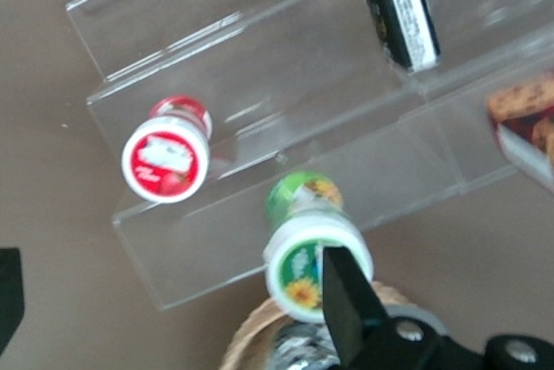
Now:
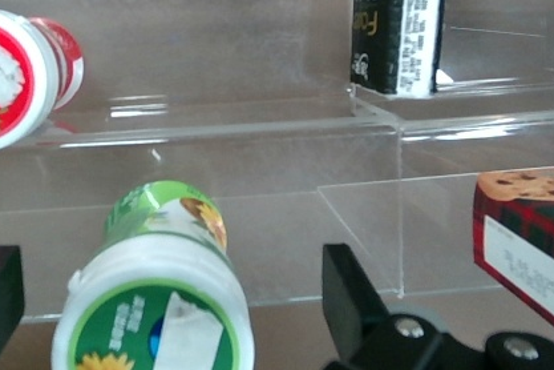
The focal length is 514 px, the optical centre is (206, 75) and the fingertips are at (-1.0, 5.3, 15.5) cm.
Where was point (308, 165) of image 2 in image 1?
[373, 131]
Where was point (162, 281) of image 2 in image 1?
[310, 238]
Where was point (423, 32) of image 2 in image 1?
[416, 21]
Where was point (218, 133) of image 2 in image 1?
[310, 135]
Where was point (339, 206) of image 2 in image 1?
[402, 148]
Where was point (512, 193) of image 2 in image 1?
[504, 115]
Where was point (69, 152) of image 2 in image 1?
[228, 178]
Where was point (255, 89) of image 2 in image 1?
[324, 85]
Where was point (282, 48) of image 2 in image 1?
[332, 51]
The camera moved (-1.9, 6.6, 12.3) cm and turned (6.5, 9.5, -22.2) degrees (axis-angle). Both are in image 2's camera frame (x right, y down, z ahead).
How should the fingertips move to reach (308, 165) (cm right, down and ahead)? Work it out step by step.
Match in image 1: (373, 131)
Lens distortion: small
Without the rotation = (373, 131) rotated by (-6.5, -9.5, 22.2) degrees = (244, 229)
Parallax in x = 244 − 308 = -64 px
Pixels from centre = 244 − 206 = 38 px
Depth = (focal length × move right − pixels from centre × move ahead) ÷ parallax = (514 × (-1.9) − 38 × 12.3) ÷ (-64) = (-976.6 − 467.4) ÷ (-64) = -1444 ÷ (-64) = 22.6 cm
Right of the camera = (x − centre x) × depth ÷ focal length = (308 − 206) × 22.6 ÷ 514 = 4.5 cm
Down from the camera = (y − centre y) × depth ÷ focal length = (165 − 75) × 22.6 ÷ 514 = 4.0 cm
From the fingertips = (right, down, depth) − fingertips = (4.5, 4.0, 22.6) − (-1.0, 5.3, 15.5) = (5.5, -1.3, 7.1) cm
Between the fingers? no
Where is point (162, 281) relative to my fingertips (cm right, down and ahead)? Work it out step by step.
Match in image 1: (310, 238)
Lens distortion: small
Without the rotation = (310, 238) rotated by (-6.5, -9.5, 22.2) degrees = (145, 314)
Parallax in y = 314 − 281 = 33 px
Pixels from centre = 314 − 75 = 239 px
Depth = (focal length × move down − pixels from centre × move ahead) ÷ parallax = (514 × 6.6 − 239 × 12.3) ÷ 33 = (3392.4 − 2939.7) ÷ 33 = 452.7 ÷ 33 = 13.7 cm
Right of the camera = (x − centre x) × depth ÷ focal length = (162 − 206) × 13.7 ÷ 514 = -1.2 cm
Down from the camera = (y − centre y) × depth ÷ focal length = (281 − 75) × 13.7 ÷ 514 = 5.5 cm
From the fingertips = (right, down, depth) − fingertips = (-1.2, 5.5, 13.7) − (-1.0, 5.3, 15.5) = (-0.2, 0.2, -1.8) cm
Between the fingers? yes
